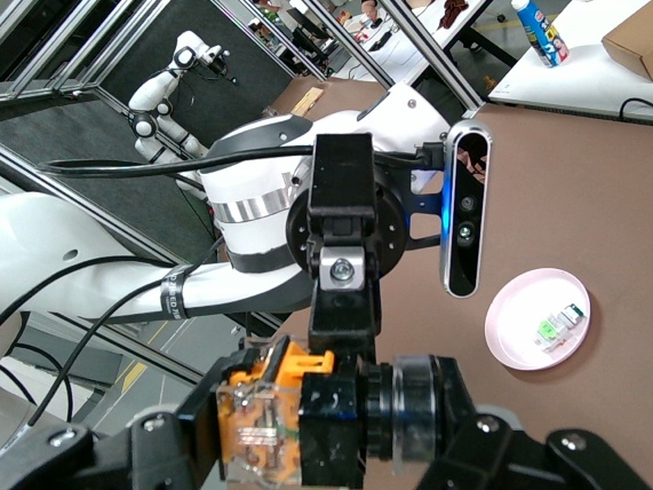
The real width of the pink plate is roughly 170 millimetres.
The z-distance from the camera to the pink plate is 749 millimetres.
